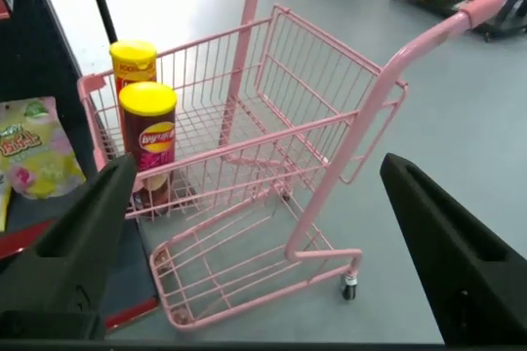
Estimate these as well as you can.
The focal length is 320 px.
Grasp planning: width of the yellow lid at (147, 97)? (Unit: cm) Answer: Roughly 6.6 cm.
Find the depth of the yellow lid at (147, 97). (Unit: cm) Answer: Roughly 38.6 cm.
